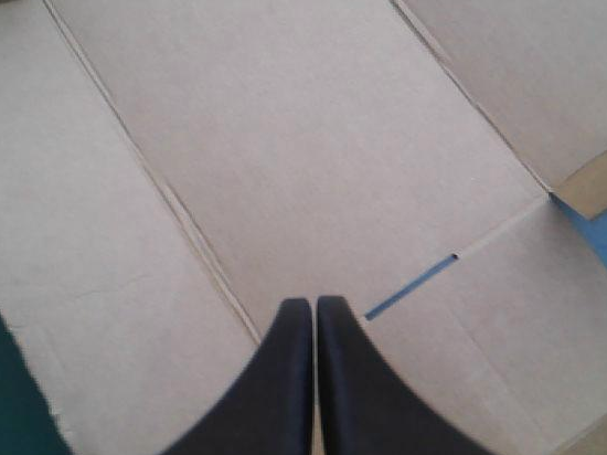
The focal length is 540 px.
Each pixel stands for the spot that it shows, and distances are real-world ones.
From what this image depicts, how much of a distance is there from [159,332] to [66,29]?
201 millimetres

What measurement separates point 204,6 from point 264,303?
188 millimetres

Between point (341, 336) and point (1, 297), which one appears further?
point (1, 297)

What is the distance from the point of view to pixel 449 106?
1.025 feet

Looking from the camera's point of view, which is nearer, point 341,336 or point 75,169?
point 341,336

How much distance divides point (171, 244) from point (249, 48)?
12.8cm

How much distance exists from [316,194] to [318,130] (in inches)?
1.52

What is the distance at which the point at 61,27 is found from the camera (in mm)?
345

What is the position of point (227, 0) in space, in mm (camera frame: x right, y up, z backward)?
(-47, 143, -336)

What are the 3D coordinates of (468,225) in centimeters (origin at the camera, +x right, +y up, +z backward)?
(9.1, 0.1, -30.1)

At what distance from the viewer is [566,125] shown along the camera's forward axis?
30.4 centimetres

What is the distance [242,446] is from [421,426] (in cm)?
2.3

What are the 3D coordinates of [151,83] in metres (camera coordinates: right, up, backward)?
(-0.093, 0.089, -0.333)

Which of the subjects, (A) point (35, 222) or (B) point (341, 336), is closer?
(B) point (341, 336)

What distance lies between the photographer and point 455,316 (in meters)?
0.29

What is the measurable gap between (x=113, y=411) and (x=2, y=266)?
4.22 inches

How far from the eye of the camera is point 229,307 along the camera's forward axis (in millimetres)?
307

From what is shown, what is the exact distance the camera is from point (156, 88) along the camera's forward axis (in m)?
0.33

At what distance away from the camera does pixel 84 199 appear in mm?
326

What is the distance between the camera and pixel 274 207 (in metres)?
0.31

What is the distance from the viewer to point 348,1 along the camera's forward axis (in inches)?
12.93
